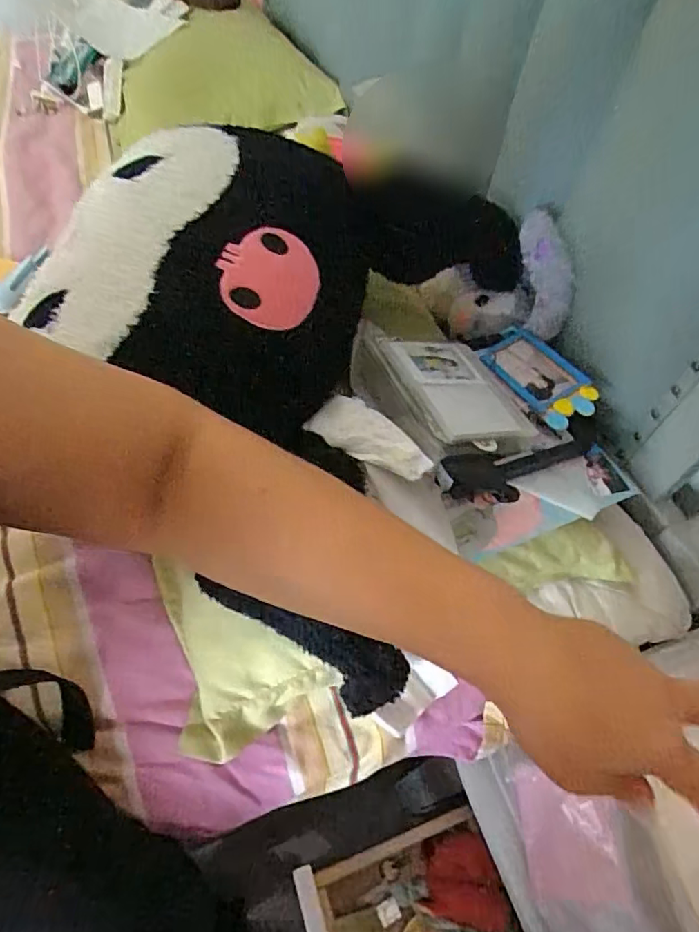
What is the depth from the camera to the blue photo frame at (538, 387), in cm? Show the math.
Edges: (508, 332), (589, 417)
Actual span parallel to the image plane ≈ 12.7 cm
Span in the image = √((589 - 508)² + (417 - 332)²) = 117 px
Focal length ≈ 550 px
Distance = focal length × actual span / span in the image = 550 × 12.7 / 117 = 59.7 cm
